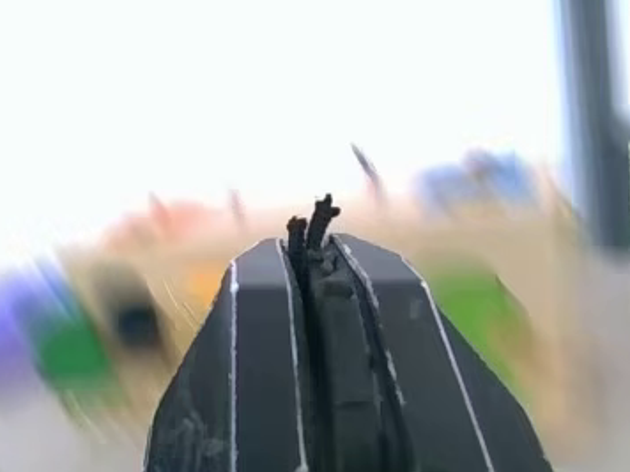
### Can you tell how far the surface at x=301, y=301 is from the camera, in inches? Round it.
The camera is 3 in from the surface at x=301, y=301.

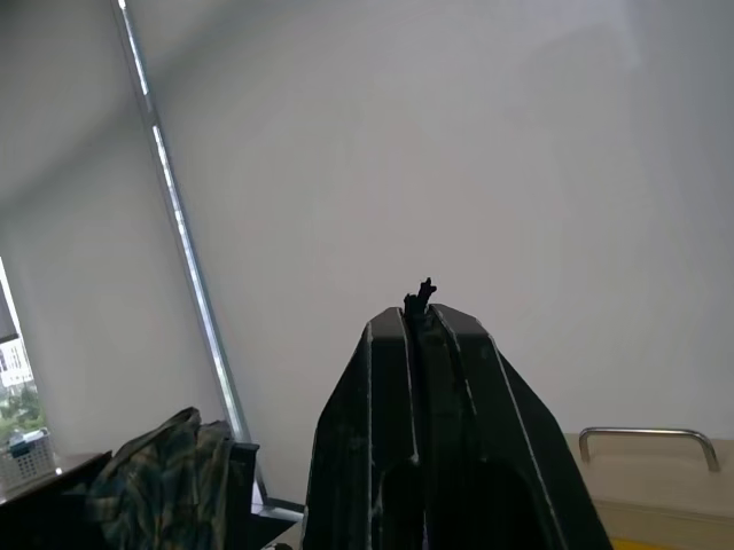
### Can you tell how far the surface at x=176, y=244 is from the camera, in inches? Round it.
The camera is 41 in from the surface at x=176, y=244.

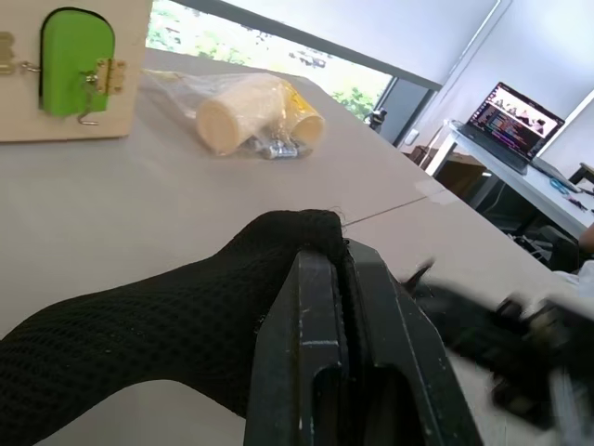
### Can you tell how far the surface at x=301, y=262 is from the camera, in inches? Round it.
The camera is 3 in from the surface at x=301, y=262.

